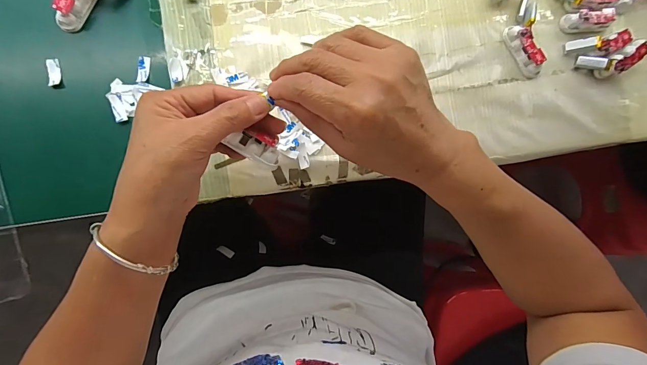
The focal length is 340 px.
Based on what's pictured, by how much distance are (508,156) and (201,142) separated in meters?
0.324

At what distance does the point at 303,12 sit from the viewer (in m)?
0.359

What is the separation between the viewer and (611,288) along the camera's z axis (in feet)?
0.845

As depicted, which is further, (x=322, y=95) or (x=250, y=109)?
(x=250, y=109)

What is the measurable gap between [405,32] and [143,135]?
290 millimetres

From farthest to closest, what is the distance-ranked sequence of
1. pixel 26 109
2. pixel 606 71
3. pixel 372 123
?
pixel 606 71 > pixel 26 109 > pixel 372 123

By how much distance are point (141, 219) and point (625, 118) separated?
523 millimetres

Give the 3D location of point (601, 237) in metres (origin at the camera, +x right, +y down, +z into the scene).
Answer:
(0.645, 0.126, 0.773)

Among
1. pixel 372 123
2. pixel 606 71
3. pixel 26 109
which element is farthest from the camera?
pixel 606 71

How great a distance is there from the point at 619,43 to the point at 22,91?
2.073ft

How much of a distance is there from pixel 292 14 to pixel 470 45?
20.3 cm

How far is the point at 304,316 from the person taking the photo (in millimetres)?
370

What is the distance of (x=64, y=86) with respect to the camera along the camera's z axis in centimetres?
32.7

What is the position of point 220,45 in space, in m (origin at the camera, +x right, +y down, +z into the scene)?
(-0.106, -0.141, 0.347)

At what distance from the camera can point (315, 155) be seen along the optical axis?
347 mm

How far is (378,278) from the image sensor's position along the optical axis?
0.594 metres

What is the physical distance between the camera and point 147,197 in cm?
22.3

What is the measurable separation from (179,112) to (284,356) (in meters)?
0.219

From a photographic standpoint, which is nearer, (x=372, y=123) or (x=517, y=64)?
(x=372, y=123)

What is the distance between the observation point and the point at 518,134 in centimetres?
37.9

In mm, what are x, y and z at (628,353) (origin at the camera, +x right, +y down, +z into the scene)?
(213, 119, 234)

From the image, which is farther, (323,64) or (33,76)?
(33,76)

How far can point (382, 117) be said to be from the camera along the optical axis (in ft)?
0.661
